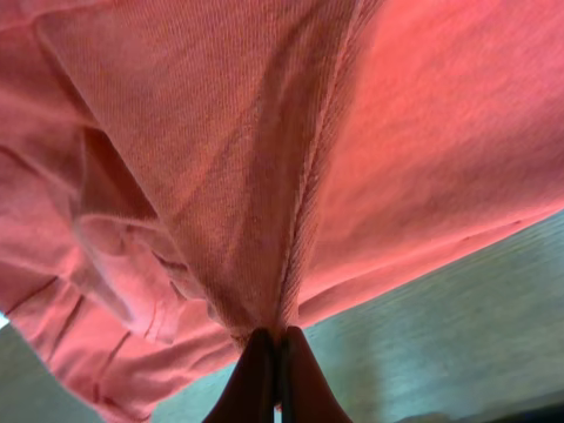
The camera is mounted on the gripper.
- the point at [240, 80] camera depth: 4.6 inches
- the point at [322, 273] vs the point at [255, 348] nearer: the point at [255, 348]
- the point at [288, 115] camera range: 4.6 inches
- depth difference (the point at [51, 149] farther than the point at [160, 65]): 0.8 inches
